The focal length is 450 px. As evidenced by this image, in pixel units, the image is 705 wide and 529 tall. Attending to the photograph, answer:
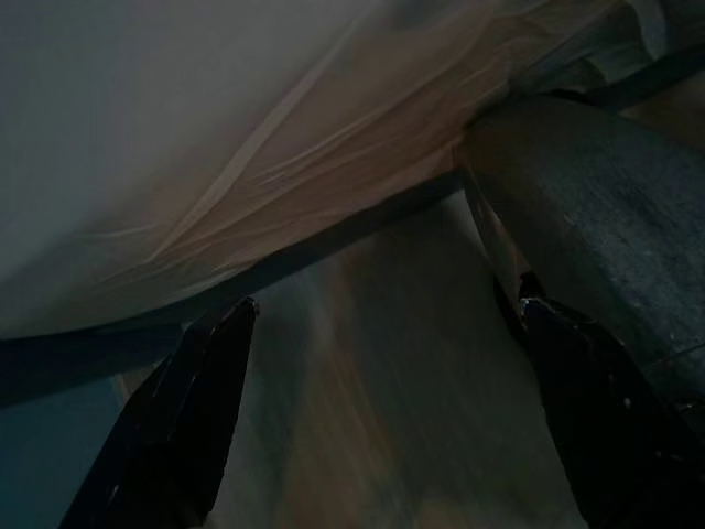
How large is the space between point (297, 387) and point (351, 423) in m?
0.088

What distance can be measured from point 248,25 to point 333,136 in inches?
2.91

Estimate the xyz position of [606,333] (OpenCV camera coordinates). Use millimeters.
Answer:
(49, 14, 87)

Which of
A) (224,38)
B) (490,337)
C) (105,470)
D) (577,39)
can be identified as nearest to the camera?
(105,470)

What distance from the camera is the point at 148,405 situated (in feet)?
0.241

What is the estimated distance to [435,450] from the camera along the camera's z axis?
549mm

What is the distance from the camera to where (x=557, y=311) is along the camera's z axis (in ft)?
0.326

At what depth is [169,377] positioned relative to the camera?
7.8 centimetres

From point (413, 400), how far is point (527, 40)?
440 millimetres

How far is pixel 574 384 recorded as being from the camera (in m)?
0.088

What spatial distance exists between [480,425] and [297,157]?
42.7cm

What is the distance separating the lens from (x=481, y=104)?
28.1 cm

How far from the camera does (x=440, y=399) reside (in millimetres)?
551

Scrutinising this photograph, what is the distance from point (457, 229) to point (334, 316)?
198 mm

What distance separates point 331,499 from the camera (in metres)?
0.582

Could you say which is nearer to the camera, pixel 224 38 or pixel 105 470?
pixel 105 470

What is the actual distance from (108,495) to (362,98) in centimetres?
19.3

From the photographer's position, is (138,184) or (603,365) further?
(138,184)

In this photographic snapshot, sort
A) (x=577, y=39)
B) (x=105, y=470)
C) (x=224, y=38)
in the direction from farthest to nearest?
(x=577, y=39) → (x=224, y=38) → (x=105, y=470)

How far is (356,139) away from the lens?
0.253 m

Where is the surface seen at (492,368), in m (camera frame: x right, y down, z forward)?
(0.164, 0.125, 0.536)

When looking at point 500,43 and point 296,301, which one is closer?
point 500,43

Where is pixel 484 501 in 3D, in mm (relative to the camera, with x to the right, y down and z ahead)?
(152, 282, 529)
